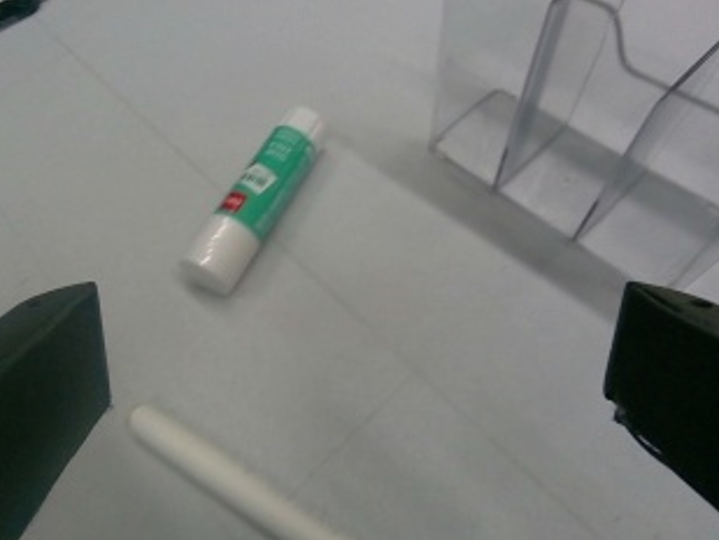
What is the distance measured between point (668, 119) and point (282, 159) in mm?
177

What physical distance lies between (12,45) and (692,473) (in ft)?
1.37

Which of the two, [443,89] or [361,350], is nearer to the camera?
[361,350]

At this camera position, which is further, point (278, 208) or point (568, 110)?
point (568, 110)

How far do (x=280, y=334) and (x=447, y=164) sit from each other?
0.388ft

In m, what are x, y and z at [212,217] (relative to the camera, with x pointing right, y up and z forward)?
(-0.064, 0.023, 0.215)

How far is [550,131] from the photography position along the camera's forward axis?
0.26 meters

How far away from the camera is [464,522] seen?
0.586ft

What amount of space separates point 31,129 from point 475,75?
0.850 ft

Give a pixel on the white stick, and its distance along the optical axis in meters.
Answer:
(236, 485), 0.175 meters

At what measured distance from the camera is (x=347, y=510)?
7.09 inches

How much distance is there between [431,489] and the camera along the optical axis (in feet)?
0.60

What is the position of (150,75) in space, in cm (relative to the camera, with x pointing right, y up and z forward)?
(-12.8, 11.9, 29.8)

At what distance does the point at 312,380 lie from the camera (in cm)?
20.4

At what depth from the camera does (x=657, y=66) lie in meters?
0.28

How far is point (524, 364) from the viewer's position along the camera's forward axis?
205 mm

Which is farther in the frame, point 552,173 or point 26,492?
point 552,173

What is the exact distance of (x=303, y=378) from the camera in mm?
204
